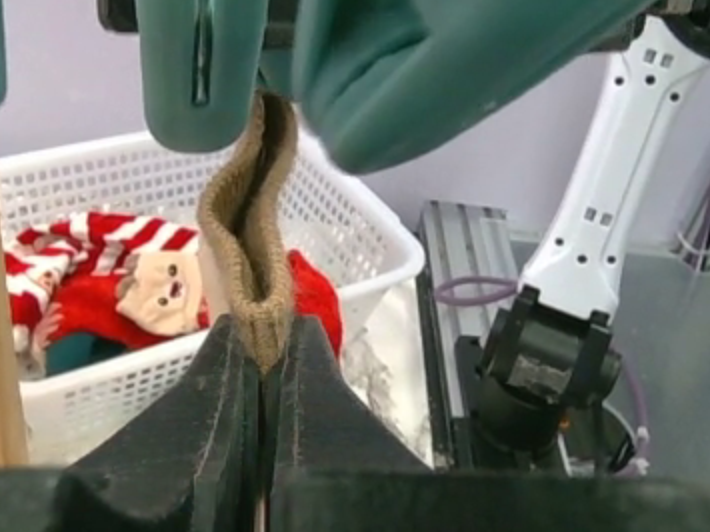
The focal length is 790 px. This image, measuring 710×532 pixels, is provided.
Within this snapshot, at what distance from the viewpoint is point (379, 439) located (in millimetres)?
88

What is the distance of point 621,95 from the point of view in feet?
1.632

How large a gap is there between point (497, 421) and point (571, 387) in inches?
3.36

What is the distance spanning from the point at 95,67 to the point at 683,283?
64.0cm

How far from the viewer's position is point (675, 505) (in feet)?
0.116

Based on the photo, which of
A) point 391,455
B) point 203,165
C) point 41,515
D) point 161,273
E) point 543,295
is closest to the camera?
point 41,515

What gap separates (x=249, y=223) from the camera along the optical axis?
13.2 cm

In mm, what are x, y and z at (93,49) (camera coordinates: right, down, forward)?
(-255, -211, 739)

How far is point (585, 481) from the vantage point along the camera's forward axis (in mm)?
36

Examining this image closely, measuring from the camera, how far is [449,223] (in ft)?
2.797

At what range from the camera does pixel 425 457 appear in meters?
0.613

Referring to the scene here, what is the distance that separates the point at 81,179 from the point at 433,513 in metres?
0.703

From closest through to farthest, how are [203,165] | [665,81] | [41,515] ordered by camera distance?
[41,515] < [665,81] < [203,165]

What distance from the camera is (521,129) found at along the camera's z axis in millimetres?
820

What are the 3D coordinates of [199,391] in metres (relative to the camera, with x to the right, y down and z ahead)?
(-0.020, 0.016, 0.101)

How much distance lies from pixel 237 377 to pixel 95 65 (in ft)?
2.361

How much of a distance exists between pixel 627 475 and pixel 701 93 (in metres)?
0.383

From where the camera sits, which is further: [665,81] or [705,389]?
[705,389]

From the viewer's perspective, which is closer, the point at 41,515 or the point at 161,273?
the point at 41,515

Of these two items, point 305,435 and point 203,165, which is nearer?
point 305,435

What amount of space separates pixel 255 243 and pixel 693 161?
0.787m

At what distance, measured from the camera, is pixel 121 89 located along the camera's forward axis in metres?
0.767

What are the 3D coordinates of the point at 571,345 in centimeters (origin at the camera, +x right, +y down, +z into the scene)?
(14.3, 5.2, 53.4)
